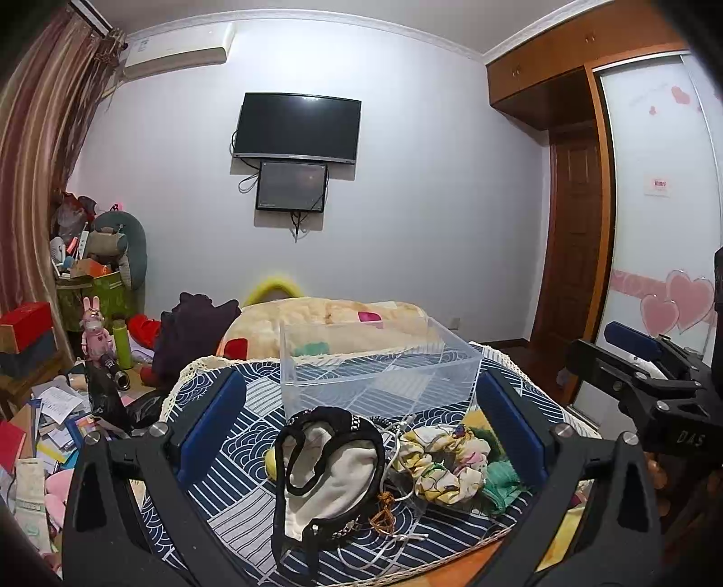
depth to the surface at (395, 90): 1.50m
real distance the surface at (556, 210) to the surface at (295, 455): 2.52m
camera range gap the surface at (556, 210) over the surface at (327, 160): 0.39m
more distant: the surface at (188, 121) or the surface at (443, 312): the surface at (443, 312)
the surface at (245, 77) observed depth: 1.25m
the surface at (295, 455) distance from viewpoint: 0.19m
